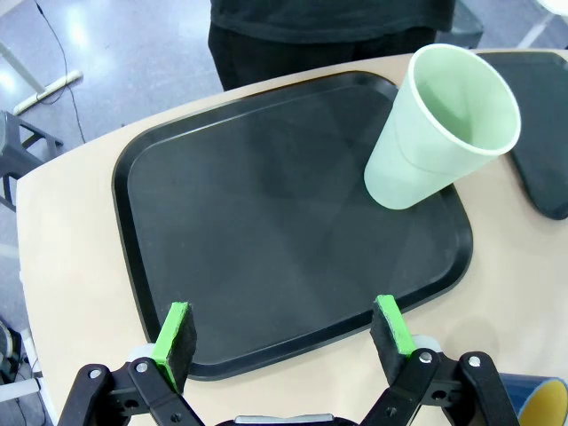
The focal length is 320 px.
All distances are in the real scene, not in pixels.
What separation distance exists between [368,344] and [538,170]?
328 millimetres

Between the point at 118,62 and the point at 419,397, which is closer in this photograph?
the point at 419,397

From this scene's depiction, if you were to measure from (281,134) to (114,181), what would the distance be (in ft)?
0.610

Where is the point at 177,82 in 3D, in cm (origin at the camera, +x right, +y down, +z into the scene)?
(-48.8, -63.2, 135.0)

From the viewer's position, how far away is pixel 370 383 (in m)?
0.279

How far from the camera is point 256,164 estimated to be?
327 millimetres

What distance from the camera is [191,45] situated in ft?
4.617

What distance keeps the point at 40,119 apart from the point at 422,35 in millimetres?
1779

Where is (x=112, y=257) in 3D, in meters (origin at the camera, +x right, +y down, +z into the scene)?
(-0.179, 0.041, 0.304)

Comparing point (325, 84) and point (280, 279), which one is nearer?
point (280, 279)

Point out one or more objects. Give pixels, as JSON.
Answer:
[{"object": "tumbler", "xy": [441, 124]}]

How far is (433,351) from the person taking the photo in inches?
3.68

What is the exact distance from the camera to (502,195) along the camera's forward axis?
0.330m

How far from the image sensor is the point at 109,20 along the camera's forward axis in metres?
1.461

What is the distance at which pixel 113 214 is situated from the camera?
12.40 inches

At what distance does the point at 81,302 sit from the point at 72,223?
90 mm

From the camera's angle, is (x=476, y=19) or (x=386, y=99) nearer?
(x=386, y=99)

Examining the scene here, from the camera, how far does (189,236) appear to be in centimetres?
30.7
